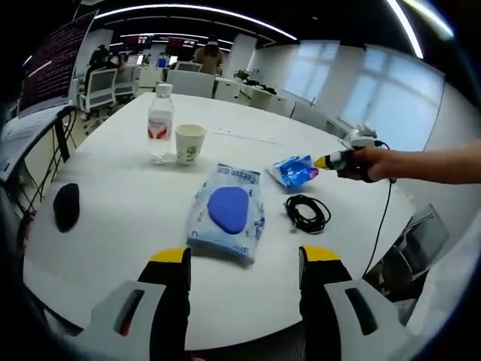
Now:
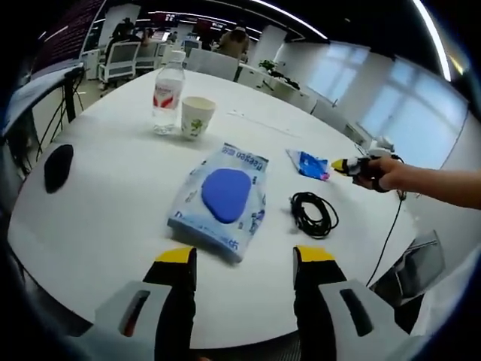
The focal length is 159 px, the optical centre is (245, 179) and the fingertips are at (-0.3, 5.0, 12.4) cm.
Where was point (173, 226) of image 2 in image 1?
[191, 244]
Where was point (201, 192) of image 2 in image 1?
[208, 211]
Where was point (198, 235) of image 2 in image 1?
[213, 247]
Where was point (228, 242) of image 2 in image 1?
[240, 248]
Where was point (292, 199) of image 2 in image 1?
[286, 204]
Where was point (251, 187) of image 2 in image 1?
[249, 200]
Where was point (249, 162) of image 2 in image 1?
[243, 178]
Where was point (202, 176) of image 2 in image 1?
[206, 197]
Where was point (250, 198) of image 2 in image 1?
[250, 209]
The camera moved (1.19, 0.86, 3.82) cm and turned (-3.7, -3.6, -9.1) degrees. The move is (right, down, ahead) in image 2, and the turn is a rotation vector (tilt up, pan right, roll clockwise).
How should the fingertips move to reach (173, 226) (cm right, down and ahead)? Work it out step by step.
Match in image 1: (191, 244)
Lens distortion: small
Corrected for the turn = (191, 244) rotated by (3.7, 3.6, 9.1) degrees = (195, 223)
Disparity in x = 195 - 173 = 22 px
Pixels from centre = 195 - 245 = -50 px
Depth = (focal length * move right - pixels from centre * move ahead) / disparity = (159 * 1.19 - (-50) * 3.82) / 22 = (189.21 - (-191)) / 22 = 380.21 / 22 = 17.3 cm
Right of the camera ≈ -8.8 cm
Down from the camera ≈ 5.8 cm
Offset = (right, down, depth) - fingertips = (-8.8, 5.8, 17.3) - (-0.3, 5.0, 12.4) = (-8.5, 0.8, 4.9) cm
Between the fingers? no
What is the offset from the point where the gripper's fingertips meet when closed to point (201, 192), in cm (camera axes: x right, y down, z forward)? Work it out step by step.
Match in image 1: (208, 211)
Lens distortion: small
Corrected for the turn = (208, 211) rotated by (3.7, 3.6, 9.1) degrees = (215, 195)
Disparity in x = 215 - 201 = 14 px
Pixels from centre = 215 - 245 = -30 px
Depth = (focal length * move right - pixels from centre * move ahead) / disparity = (159 * 1.19 - (-30) * 3.82) / 14 = (189.21 - (-114.6)) / 14 = 303.81 / 14 = 21.7 cm
Right of the camera ≈ -6.3 cm
Down from the camera ≈ 1.9 cm
Offset = (right, down, depth) - fingertips = (-6.3, 1.9, 21.7) - (-0.3, 5.0, 12.4) = (-6.0, -3.1, 9.3) cm
Between the fingers? no
